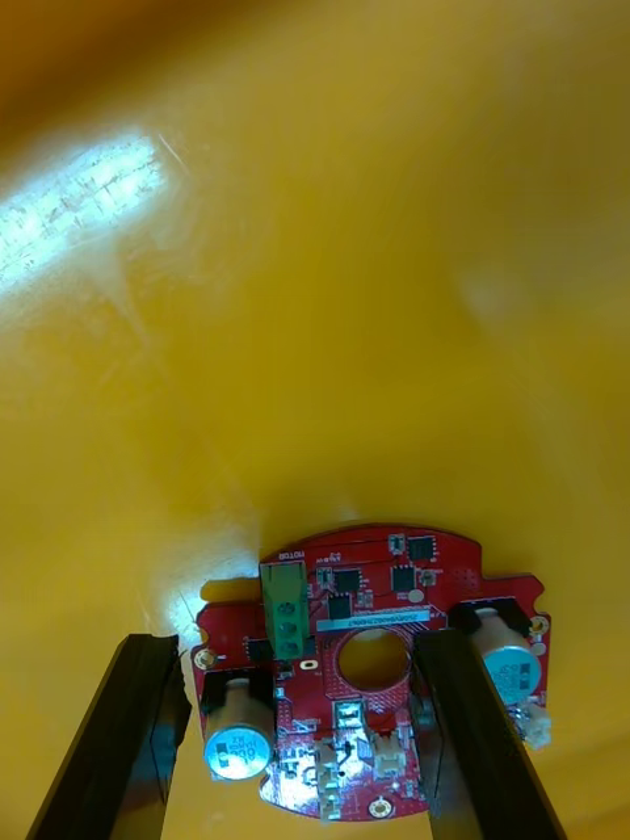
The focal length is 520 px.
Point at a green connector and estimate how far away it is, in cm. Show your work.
Position in the image: (282, 591)
Endpoints: (281, 564), (292, 659)
Span in pixels = √((292 − 281)² + (659 − 564)²) = 96 px
True span ≈ 2.0 cm
Depth = focal length × true span / span in pixels = 520 × 2.0 / 96 = 10.8 cm
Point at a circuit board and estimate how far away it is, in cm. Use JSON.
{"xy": [328, 744], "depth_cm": 13.4}
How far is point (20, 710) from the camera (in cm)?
14.0
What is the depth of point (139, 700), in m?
0.083
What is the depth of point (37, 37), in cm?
8.0
